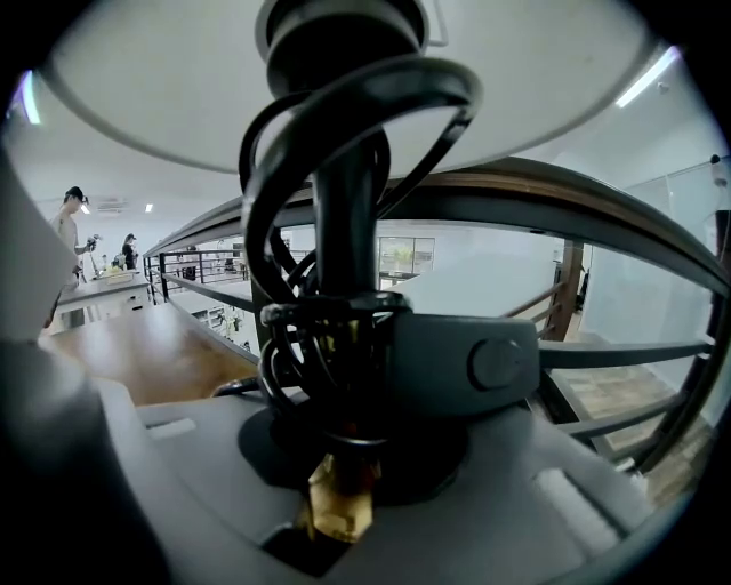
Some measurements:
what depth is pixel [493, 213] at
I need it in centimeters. 15.1
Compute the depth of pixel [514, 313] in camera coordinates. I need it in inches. 52.3
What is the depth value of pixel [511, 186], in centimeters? 13.0
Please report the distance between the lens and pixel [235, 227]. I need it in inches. 11.5
